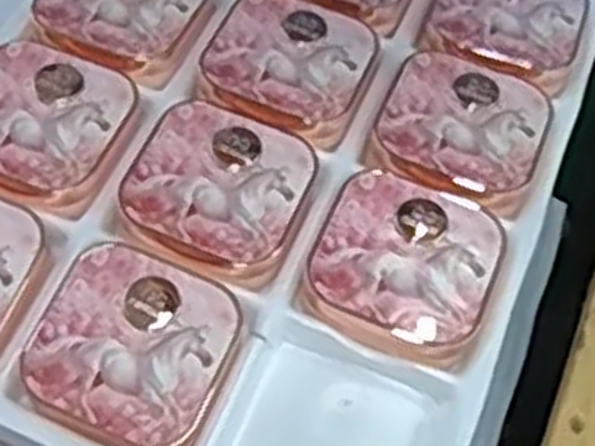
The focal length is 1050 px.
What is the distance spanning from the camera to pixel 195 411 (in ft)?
1.349

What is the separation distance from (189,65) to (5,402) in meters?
0.188

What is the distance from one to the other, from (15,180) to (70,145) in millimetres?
29

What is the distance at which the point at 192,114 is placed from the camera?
1.580ft

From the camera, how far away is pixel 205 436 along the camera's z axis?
41.5 centimetres

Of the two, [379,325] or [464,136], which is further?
[464,136]

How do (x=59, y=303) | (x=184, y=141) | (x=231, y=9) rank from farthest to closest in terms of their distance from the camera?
(x=231, y=9) > (x=184, y=141) > (x=59, y=303)

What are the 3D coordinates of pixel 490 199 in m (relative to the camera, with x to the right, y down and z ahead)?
(0.088, -0.011, 0.482)

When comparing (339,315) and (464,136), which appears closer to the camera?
(339,315)

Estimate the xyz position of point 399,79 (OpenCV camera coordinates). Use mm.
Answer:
(49, -69, 512)

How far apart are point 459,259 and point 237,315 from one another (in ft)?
0.329

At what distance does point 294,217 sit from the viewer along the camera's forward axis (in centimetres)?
45.9

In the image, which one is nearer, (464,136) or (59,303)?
(59,303)

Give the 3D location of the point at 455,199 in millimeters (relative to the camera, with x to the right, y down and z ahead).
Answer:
(70, -10, 474)

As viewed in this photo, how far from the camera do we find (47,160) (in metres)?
0.461

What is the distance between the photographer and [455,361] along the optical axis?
0.440 meters

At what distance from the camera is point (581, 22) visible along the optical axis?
1.812 ft

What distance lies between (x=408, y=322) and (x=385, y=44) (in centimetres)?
16.2

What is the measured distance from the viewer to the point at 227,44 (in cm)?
50.9

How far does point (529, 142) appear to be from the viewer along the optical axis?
0.496 metres

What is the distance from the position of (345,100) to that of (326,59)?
0.027 m

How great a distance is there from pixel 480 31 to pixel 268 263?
175 millimetres

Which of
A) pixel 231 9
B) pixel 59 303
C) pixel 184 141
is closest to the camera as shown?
pixel 59 303
